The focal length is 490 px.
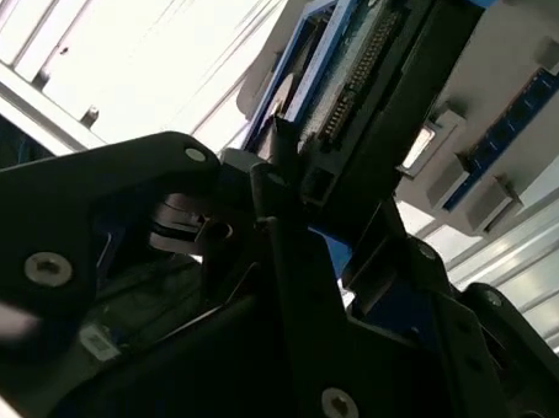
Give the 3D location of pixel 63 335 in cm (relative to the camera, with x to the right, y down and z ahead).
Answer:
(-2.9, 1.7, 6.6)

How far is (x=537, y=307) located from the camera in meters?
0.407

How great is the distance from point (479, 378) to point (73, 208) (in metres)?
0.073

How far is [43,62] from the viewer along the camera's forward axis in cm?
33.3

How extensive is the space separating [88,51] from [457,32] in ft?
0.912

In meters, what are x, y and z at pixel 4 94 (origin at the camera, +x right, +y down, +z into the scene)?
(-0.195, -0.082, 0.347)

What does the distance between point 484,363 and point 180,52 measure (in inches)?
11.34

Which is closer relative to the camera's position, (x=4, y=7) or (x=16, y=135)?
(x=4, y=7)

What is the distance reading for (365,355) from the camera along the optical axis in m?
0.082

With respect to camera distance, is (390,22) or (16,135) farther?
(16,135)

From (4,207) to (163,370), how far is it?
0.035 m

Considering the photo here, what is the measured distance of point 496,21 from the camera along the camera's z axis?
28.6 centimetres

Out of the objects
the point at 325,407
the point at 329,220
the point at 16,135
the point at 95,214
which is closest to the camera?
the point at 325,407

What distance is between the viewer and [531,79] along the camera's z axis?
30.2 cm

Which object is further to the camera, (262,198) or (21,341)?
(262,198)

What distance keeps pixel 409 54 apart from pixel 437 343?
7.0cm

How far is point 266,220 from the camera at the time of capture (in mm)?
97

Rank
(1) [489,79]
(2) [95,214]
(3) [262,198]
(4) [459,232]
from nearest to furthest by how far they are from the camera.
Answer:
1. (2) [95,214]
2. (3) [262,198]
3. (1) [489,79]
4. (4) [459,232]

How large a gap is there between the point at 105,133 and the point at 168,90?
0.197 ft

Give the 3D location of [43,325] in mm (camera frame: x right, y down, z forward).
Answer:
(-30, 15, 63)

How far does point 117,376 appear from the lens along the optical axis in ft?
0.206

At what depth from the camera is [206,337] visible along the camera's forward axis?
73mm

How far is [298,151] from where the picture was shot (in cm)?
14.3
